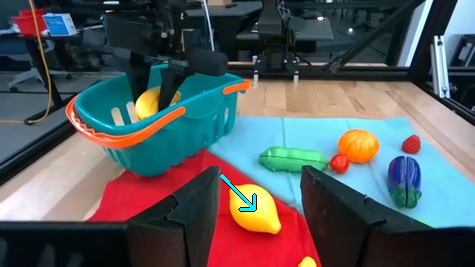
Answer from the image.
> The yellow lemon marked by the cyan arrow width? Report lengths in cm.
5
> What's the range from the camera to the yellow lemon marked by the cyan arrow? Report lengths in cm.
23
